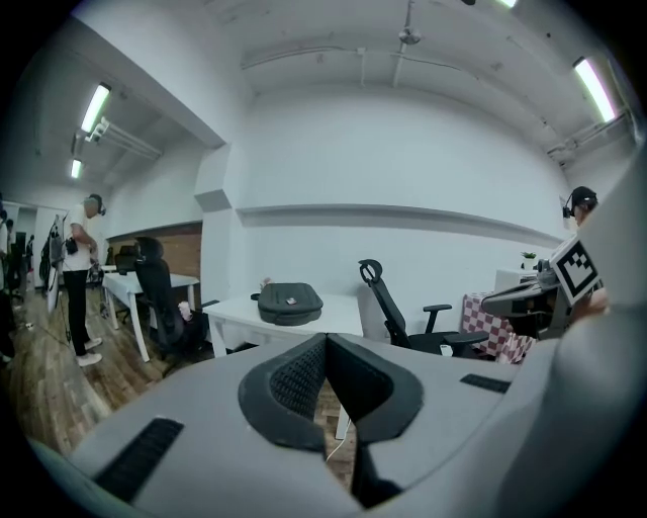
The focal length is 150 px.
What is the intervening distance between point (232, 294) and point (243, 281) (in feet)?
0.61

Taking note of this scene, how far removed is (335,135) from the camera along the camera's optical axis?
45.98 inches

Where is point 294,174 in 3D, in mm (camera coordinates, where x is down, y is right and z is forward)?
(-731, -260, 1217)

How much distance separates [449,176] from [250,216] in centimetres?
195.6

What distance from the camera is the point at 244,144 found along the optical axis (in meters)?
1.27

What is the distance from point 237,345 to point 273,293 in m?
1.02

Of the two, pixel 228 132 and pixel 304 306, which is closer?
pixel 304 306

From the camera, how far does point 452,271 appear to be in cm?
119.3

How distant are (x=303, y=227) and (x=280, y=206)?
0.28 metres

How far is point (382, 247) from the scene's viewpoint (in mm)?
1284

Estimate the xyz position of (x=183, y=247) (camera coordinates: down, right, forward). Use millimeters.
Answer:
(-145, -1858, 1583)

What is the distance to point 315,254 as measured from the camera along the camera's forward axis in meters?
1.36

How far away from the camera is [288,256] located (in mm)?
1389

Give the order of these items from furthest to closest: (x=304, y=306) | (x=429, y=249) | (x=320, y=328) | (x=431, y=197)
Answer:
(x=429, y=249) > (x=431, y=197) > (x=304, y=306) > (x=320, y=328)

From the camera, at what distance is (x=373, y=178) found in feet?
3.73

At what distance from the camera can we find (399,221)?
1264mm
